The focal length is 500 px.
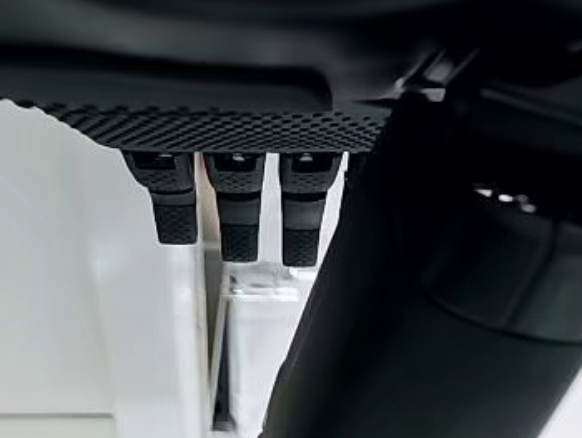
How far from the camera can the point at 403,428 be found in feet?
0.233

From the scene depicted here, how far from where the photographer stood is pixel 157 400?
1.029 ft

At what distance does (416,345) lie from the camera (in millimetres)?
67

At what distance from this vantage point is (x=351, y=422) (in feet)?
0.236

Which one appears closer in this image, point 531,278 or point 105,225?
point 531,278

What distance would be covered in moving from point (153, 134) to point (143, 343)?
0.753ft

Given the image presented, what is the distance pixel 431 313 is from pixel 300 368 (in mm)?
26

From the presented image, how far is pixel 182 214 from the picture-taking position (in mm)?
148

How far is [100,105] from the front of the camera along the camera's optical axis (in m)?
0.078

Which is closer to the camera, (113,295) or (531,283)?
(531,283)

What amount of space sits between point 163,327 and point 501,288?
254 mm

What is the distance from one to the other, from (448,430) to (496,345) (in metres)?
0.015

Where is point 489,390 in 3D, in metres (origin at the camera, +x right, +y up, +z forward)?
(0.027, -0.024, 0.068)

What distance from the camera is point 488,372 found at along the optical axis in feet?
0.219

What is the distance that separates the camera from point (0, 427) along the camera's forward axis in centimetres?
32.4

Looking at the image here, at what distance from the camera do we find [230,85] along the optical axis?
0.069 meters

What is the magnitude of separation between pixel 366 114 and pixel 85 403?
12.06 inches

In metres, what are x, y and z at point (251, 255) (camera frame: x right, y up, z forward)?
(-0.014, -0.013, 0.177)

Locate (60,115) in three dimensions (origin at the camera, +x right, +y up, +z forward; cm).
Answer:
(-3.7, 1.6, 8.1)

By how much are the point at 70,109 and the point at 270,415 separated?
0.202 ft
